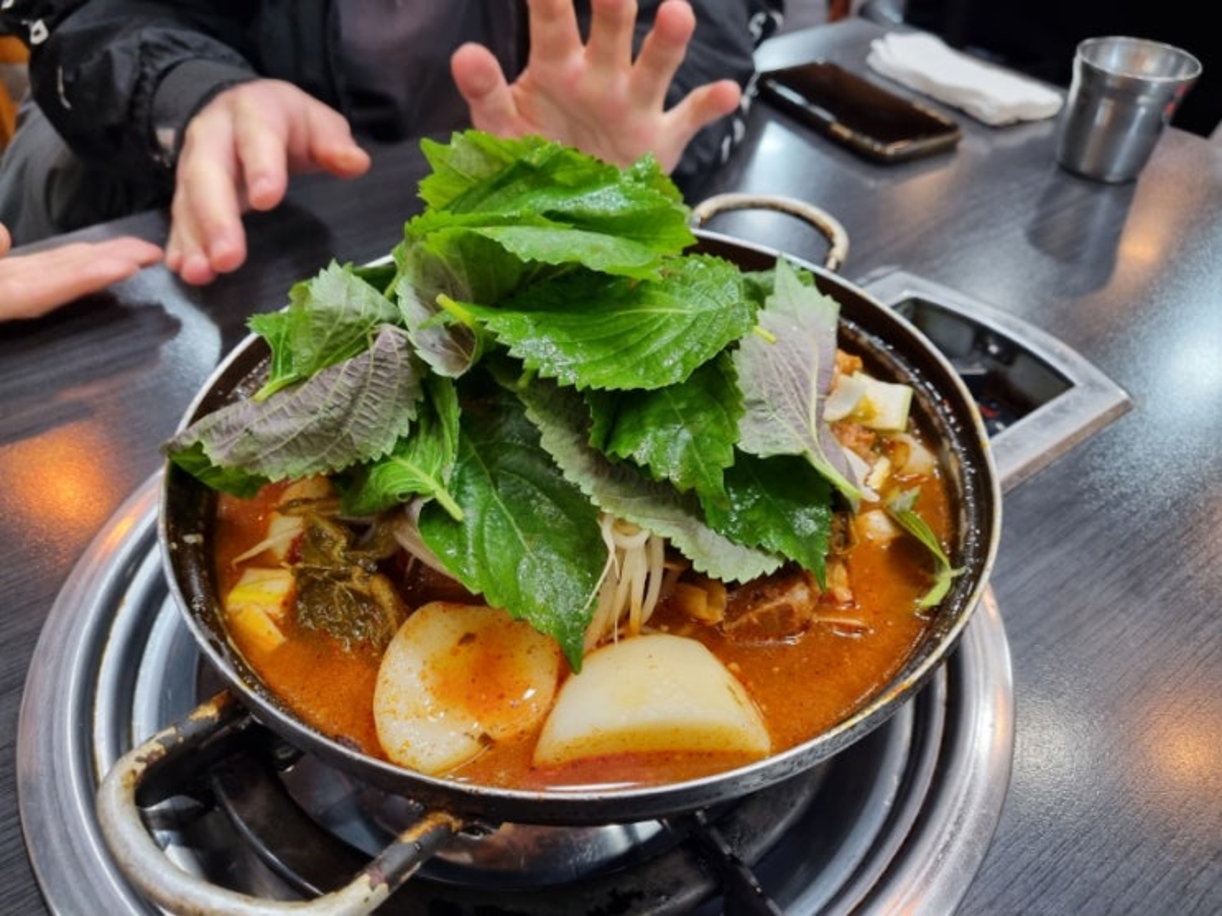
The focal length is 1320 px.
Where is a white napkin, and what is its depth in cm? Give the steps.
Position in the image: (961, 79)
Opposite edges: (870, 46), (1056, 112)
Apparent span = sqrt((1056 - 870)^2 + (112 - 46)^2) = 197 px
True span: about 13.3 cm
Depth = focal length * true span / apparent span = 1320 * 13.3 / 197 = 89.1 cm
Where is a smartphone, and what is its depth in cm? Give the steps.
Position in the image: (859, 112)
Opposite edges: (760, 76), (956, 145)
Apparent span = sqrt((956 - 760)^2 + (145 - 76)^2) = 208 px
True span: about 13.5 cm
Depth = focal length * true span / apparent span = 1320 * 13.5 / 208 = 85.7 cm
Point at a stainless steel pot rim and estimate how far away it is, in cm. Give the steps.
Position in the image: (640, 795)
Opposite edges: (259, 716), (995, 505)
Apparent span = sqrt((995 - 259)^2 + (716 - 505)^2) = 766 px
True span: about 24.4 cm
Depth = focal length * true span / apparent span = 1320 * 24.4 / 766 = 42.0 cm
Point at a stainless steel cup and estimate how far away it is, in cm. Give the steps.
Position in the image: (1120, 104)
Opposite edges: (1076, 173), (1160, 41)
Apparent span = sqrt((1160 - 1076)^2 + (173 - 41)^2) = 156 px
True span: about 9.5 cm
Depth = focal length * true span / apparent span = 1320 * 9.5 / 156 = 80.4 cm
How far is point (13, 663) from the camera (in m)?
0.519
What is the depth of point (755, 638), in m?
0.483
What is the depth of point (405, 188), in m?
0.765
